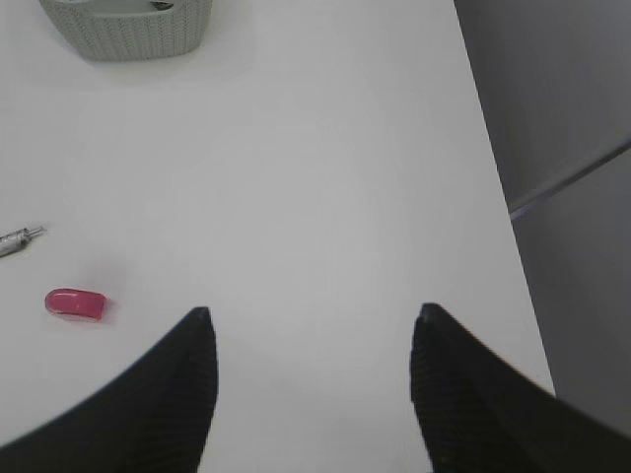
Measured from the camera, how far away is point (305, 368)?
0.408 m

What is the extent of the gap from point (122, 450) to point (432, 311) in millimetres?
71

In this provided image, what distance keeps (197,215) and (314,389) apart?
18.2 cm

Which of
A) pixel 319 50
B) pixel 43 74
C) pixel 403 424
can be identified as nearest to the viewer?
pixel 403 424

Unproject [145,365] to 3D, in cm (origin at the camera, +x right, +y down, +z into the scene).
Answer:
(-3.1, 2.7, 8.9)

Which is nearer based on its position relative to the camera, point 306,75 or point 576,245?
point 306,75

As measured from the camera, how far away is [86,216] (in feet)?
1.366

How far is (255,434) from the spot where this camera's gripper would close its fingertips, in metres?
0.305

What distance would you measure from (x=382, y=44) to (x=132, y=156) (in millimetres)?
293

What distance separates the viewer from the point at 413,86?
52.8cm

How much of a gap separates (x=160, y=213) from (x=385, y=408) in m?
0.257

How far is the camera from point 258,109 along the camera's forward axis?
0.483 m

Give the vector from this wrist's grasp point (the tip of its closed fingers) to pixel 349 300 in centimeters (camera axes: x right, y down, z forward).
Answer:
(3.0, 4.8, 31.3)

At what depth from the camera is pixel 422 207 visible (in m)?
0.479

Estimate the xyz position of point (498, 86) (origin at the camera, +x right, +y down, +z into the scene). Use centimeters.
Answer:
(27.5, -20.1, 73.8)

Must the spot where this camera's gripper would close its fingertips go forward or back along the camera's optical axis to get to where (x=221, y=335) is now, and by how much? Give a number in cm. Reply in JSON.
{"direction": "forward", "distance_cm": 28.3}

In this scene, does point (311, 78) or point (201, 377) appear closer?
point (201, 377)

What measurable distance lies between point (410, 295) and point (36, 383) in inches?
12.31

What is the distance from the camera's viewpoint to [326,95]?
19.83 inches

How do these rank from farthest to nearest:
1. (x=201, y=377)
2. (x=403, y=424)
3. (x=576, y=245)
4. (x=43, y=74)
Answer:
(x=576, y=245) → (x=43, y=74) → (x=403, y=424) → (x=201, y=377)

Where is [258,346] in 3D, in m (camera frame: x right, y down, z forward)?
(-0.049, 0.107, 0.407)

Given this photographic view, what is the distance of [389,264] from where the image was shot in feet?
1.484

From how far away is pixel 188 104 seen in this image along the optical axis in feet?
1.544

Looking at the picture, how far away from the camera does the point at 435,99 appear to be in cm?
52.8

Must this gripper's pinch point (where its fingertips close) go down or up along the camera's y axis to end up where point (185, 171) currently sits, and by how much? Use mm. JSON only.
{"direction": "up", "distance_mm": 68}

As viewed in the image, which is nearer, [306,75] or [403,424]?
[403,424]

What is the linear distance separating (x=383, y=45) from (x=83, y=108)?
316 mm
